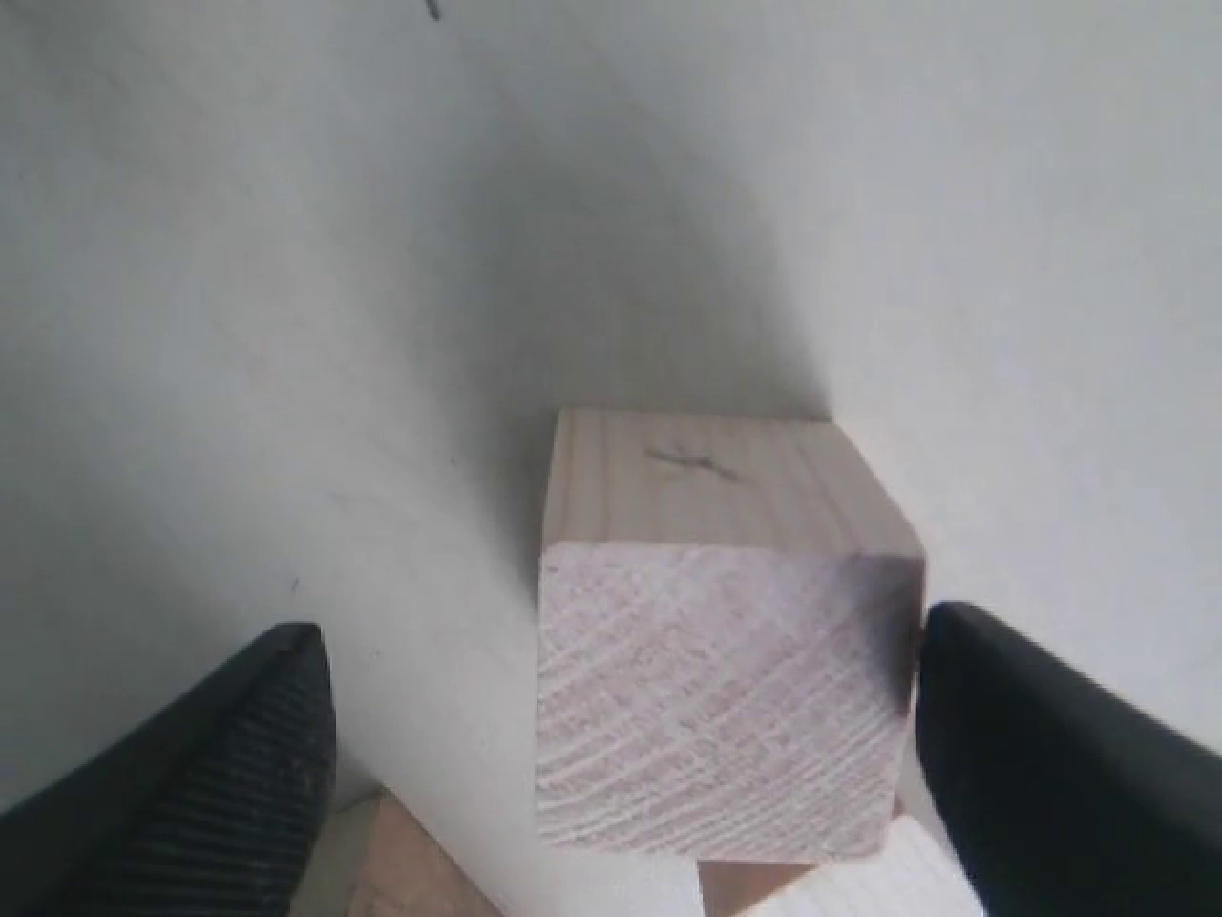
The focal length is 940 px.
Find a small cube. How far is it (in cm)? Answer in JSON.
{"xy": [726, 648], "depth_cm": 12.1}
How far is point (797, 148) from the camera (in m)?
0.152
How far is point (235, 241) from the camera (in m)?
0.155
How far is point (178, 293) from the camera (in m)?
0.158
